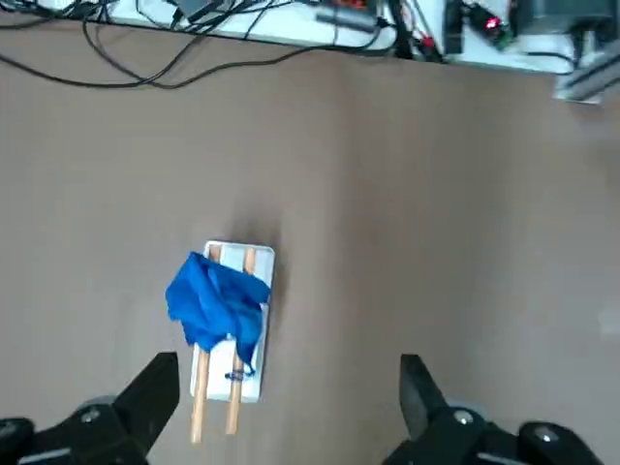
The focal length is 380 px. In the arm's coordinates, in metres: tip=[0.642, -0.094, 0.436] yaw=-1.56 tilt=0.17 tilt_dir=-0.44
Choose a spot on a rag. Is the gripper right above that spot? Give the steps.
Rag: pixel (214, 301)
Going straight down, the gripper lands at: (290, 278)
Error right in the picture: about -0.083 m
Error up in the picture: about -0.011 m
Picture right, in the arm's axes = (cos(yaw), sin(yaw)) = (cos(-1.56), sin(-1.56)) = (0.011, -1.000)
Picture up, in the arm's axes = (-sin(yaw), cos(yaw)) = (1.000, 0.011)
Move = error right * picture right + error up * picture up = -0.083 * (0.011, -1.000) + (-0.011) * (1.000, 0.011) = (-0.012, 0.083) m
Target = tip + move = (0.642, -0.094) + (-0.012, 0.083) = (0.630, -0.011) m
Length of the move = sqrt((-0.012)^2 + 0.083^2) = 0.084 m
Lined up (within 0.02 m)? 0.084 >= 0.02, so no
